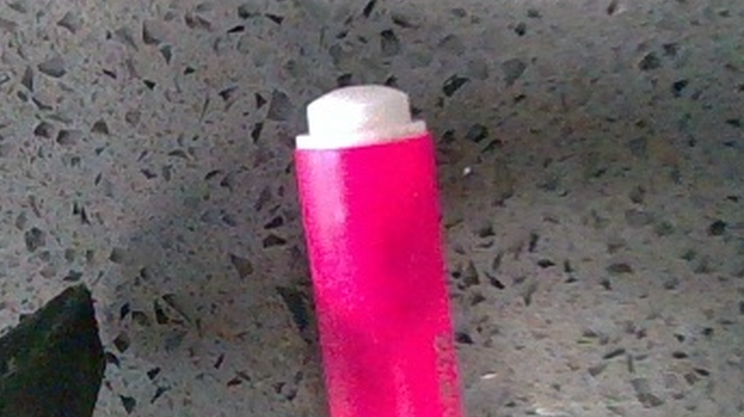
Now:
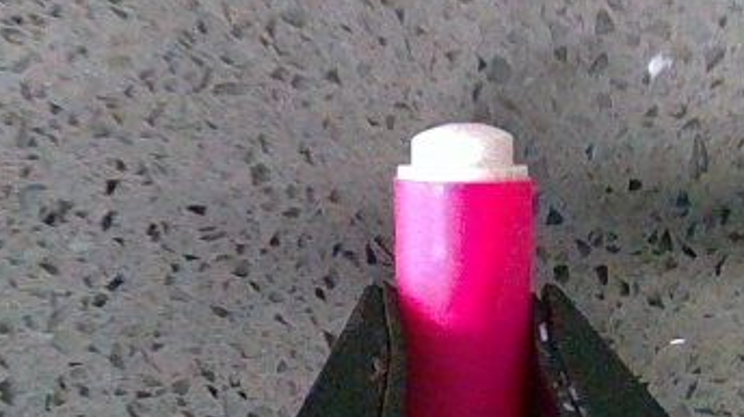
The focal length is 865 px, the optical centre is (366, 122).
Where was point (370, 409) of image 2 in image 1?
on the gripper
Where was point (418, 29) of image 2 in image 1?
[181, 71]
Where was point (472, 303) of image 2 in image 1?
moved
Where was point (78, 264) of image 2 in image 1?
out of view
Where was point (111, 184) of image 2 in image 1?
out of view
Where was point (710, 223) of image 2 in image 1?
[511, 257]
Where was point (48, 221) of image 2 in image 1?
out of view
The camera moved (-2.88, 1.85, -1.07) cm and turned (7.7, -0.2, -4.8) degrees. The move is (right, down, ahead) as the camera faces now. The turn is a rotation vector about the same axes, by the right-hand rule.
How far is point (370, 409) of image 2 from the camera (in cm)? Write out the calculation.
In image 1: it moves with the camera, so can't triangulate
Depth by eye ≈ 7.7 cm
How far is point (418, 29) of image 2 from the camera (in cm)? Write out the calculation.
In image 1: (181, 71)
Lens distortion: small
Corrected for the turn = (181, 71) rotated by (-7.7, 0.2, 4.8) degrees = (184, 172)
Disparity in x = 184 - 418 = -234 px
Pixels from centre = 184 - 366 = -182 px
Depth = (focal length × move right - pixels from centre × move ahead) / disparity = (865 × (-2.88) - (-182) × (-1.07)) / (-234) = (-2491.2 - 194.74) / (-234) = -2685.94 / (-234) = 11.5 cm
